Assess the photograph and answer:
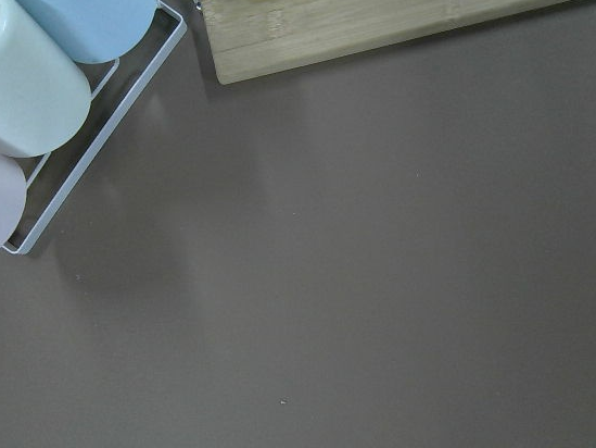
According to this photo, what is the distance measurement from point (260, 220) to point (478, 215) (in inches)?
6.60

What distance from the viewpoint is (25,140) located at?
0.301m

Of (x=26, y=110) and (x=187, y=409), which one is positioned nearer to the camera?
(x=26, y=110)

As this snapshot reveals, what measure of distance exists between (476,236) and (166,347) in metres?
0.253

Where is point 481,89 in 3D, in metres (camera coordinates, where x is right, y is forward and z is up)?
(0.143, 0.398, 0.105)

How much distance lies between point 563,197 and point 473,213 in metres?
0.069

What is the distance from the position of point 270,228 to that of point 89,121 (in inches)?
6.72

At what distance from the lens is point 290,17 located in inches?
15.38

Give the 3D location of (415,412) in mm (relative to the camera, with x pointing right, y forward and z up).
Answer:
(88, 380, -141)

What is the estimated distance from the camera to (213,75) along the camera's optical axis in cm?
40.6

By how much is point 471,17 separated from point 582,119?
0.378 feet

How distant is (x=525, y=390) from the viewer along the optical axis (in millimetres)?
379

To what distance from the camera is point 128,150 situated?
0.403 meters

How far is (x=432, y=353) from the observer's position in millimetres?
383

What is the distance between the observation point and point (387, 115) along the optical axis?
39.8 cm

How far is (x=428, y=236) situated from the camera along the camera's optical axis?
15.35 inches

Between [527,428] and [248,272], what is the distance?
0.779 ft

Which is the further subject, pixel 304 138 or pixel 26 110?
pixel 304 138

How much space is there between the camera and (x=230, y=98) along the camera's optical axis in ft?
1.324

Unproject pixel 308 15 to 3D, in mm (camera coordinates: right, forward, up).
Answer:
(8, 390, 160)
